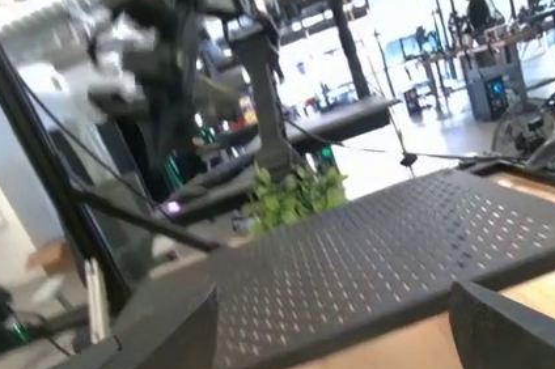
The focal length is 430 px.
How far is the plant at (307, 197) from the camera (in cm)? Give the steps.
Real size ≈ 13.3 cm
Opposite edges: (252, 200), (345, 195)
Apparent size = √((345 - 252)² + (200 - 195)²) = 93 px
Depth = focal length · real size / apparent size = 430 · 13.3 / 93 = 61.5 cm
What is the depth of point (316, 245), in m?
0.342
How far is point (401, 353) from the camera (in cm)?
39.8
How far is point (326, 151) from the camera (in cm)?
113.7
